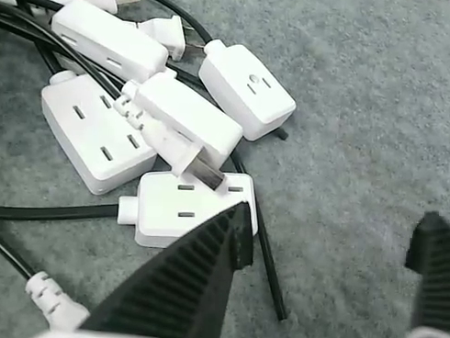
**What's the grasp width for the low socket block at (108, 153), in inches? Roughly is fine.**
approx. 1 in

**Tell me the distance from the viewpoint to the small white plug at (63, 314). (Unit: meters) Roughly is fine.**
approx. 0.14 m

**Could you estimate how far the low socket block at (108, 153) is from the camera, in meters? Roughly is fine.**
approx. 0.16 m

